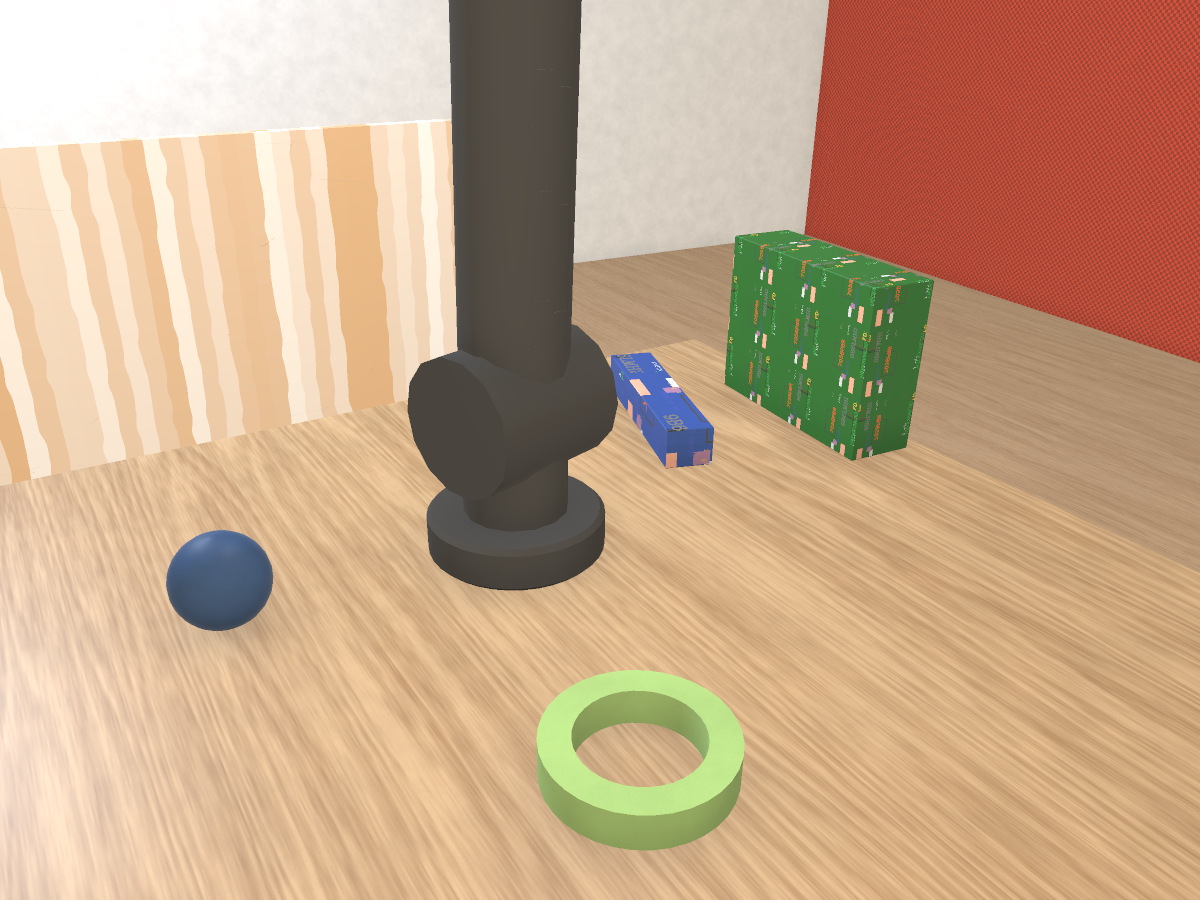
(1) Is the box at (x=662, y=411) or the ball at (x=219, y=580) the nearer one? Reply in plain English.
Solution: Of the box at (x=662, y=411) and the ball at (x=219, y=580), the shallower in depth is the ball.
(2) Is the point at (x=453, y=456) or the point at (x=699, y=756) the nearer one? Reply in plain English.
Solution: Of the point at (x=453, y=456) and the point at (x=699, y=756), the shallower in depth is the point at (x=699, y=756).
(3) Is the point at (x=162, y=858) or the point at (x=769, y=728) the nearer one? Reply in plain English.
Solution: Of the point at (x=162, y=858) and the point at (x=769, y=728), the shallower in depth is the point at (x=162, y=858).
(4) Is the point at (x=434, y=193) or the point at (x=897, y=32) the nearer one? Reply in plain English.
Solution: Of the point at (x=434, y=193) and the point at (x=897, y=32), the shallower in depth is the point at (x=434, y=193).
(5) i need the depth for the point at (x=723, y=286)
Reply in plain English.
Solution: Along the camera's viewing axis, the point at (x=723, y=286) is 399.5cm out.
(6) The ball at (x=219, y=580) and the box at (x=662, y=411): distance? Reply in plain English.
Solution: Measured in 3D, the distance from the ball at (x=219, y=580) to the box at (x=662, y=411) is 43.4cm.
